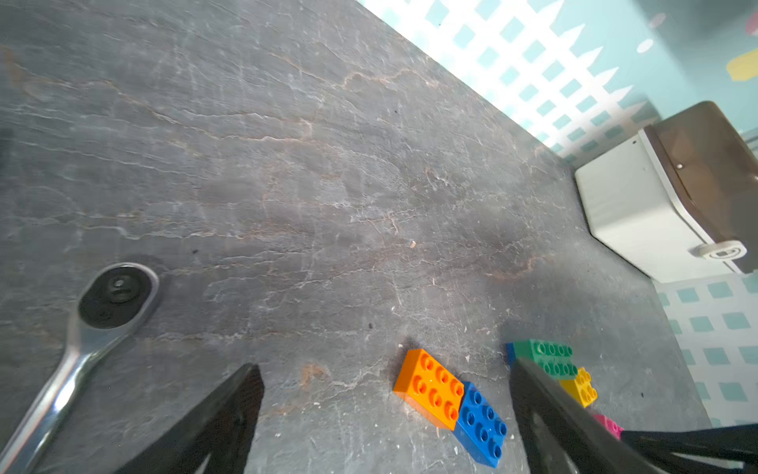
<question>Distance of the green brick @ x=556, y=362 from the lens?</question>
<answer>~25.2 cm</answer>
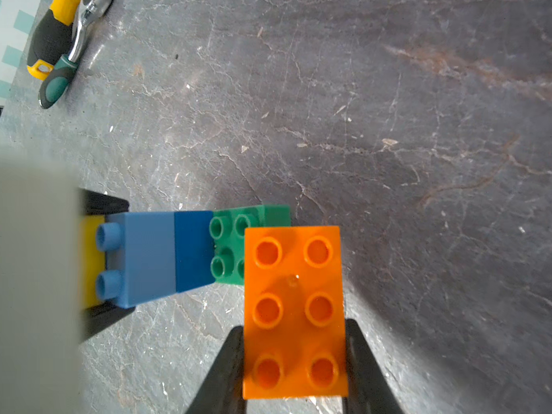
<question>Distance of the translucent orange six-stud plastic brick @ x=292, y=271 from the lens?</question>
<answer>~8.8 cm</answer>
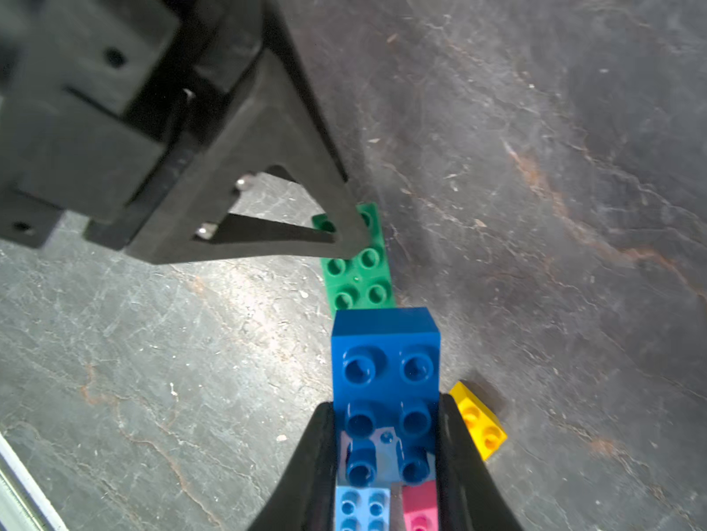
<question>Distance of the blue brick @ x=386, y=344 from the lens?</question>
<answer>~8.6 cm</answer>
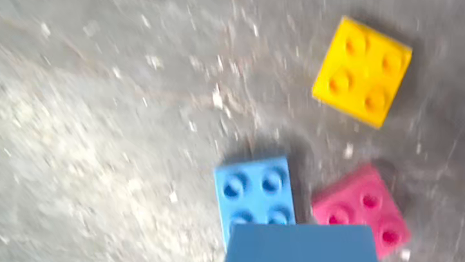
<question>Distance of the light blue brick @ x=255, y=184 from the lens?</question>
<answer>~18.4 cm</answer>
